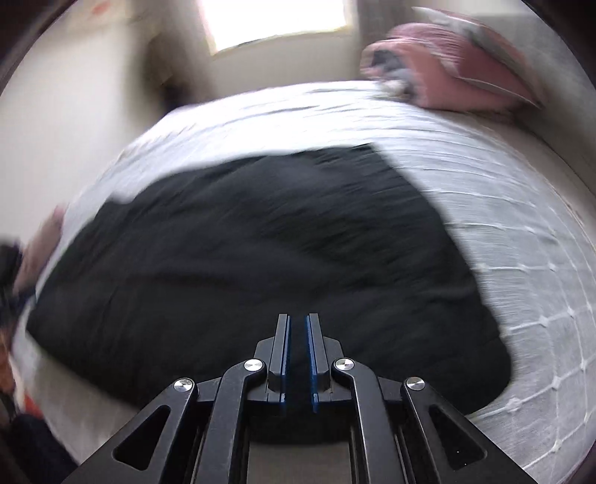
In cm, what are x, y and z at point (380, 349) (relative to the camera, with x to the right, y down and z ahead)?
(5.3, 5.6, 13.4)

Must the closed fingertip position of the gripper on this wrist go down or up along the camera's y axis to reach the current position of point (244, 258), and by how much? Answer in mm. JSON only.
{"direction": "up", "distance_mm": 39}

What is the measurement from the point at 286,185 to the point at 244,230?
0.270 feet

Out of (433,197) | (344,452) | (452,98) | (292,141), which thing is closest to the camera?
(344,452)

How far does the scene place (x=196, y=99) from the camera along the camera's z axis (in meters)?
1.841

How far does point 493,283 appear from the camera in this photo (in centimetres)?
14.8

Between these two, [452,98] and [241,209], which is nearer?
[241,209]

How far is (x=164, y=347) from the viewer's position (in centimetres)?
15.1

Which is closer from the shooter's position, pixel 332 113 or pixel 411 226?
pixel 411 226

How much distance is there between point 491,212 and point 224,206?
323 millimetres

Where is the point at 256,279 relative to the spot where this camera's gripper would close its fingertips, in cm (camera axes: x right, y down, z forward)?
(-3.4, -2.3, 5.3)

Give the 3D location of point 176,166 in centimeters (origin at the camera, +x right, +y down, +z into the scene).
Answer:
(-25.2, -19.7, 40.4)

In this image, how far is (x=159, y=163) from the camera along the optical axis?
0.450 metres

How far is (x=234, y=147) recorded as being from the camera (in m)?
0.406

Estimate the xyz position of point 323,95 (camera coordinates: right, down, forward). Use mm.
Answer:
(98, -644, 721)

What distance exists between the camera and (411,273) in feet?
0.555

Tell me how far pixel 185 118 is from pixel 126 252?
3.169 ft

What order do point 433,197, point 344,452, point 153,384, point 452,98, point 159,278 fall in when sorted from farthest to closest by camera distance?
point 452,98 > point 433,197 > point 159,278 > point 153,384 > point 344,452

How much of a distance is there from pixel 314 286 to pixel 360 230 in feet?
0.234

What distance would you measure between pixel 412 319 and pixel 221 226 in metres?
0.190

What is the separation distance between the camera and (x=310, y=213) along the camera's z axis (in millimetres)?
224

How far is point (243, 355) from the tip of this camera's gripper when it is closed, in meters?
0.048

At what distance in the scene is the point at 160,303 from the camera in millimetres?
178

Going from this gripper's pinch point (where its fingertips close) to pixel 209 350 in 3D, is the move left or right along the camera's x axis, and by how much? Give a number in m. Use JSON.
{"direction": "left", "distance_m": 0.064}

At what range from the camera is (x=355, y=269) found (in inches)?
7.01

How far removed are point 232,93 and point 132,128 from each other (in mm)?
1120

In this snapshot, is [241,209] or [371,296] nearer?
[371,296]
